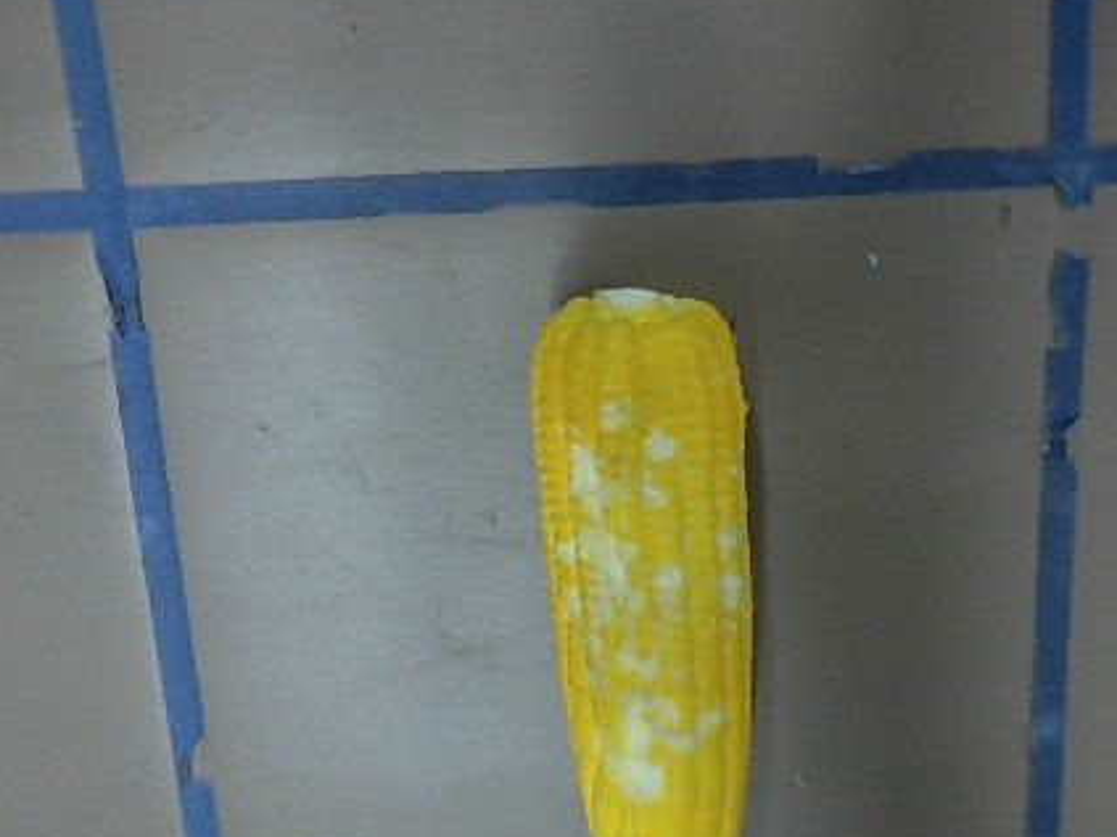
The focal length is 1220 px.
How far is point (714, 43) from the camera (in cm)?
28.1
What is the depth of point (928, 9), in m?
0.280
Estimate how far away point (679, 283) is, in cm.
29.7
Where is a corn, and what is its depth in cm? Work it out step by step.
Pixel: (640, 413)
Edge pixels: (556, 631), (749, 625)
Size in pixels = sqrt((749 - 556)^2 + (631 - 625)^2) = 193 px
Physical size ≈ 4.6 cm
Distance = focal length * physical size / size in pixels = 1220 * 4.6 / 193 = 29.1 cm
